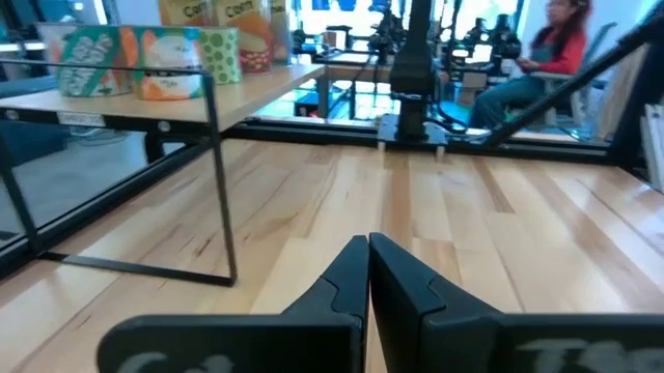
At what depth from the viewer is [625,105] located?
56.4 centimetres

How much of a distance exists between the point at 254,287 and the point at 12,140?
3277 millimetres

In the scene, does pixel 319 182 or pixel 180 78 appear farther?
pixel 319 182

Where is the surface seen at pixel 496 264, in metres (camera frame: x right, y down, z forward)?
(0.164, 0.076, 0.340)

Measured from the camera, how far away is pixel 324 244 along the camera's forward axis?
0.36m

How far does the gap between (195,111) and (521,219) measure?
392mm

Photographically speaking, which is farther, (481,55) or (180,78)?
(481,55)

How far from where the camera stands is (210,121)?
0.23 meters

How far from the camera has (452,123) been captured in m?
0.70

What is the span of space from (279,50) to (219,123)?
0.30 meters

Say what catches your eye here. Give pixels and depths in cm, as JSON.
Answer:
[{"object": "table", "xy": [280, 223], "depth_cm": 39.9}]

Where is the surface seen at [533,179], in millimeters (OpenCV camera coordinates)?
(318, -17, 534)

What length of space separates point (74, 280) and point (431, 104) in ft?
1.87

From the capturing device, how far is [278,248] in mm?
356

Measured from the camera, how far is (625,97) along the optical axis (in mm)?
571

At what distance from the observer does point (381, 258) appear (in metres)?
0.09

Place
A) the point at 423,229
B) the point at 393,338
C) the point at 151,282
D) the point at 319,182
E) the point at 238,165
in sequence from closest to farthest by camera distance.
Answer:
the point at 393,338 → the point at 151,282 → the point at 423,229 → the point at 319,182 → the point at 238,165

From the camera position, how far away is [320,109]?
1.97 metres
